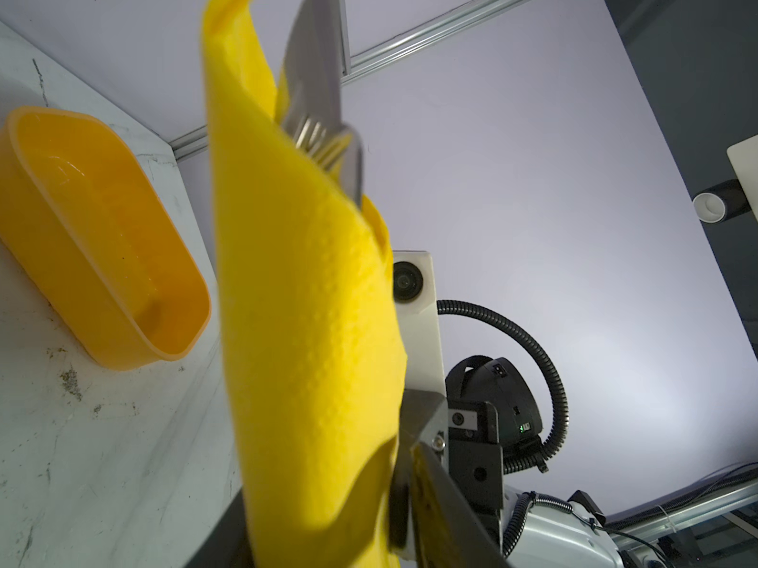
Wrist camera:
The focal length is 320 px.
Side to side, the width of the orange plastic tub at (x=56, y=183) is about 6.4 inches.
The depth of the orange plastic tub at (x=56, y=183) is 13.5 inches.
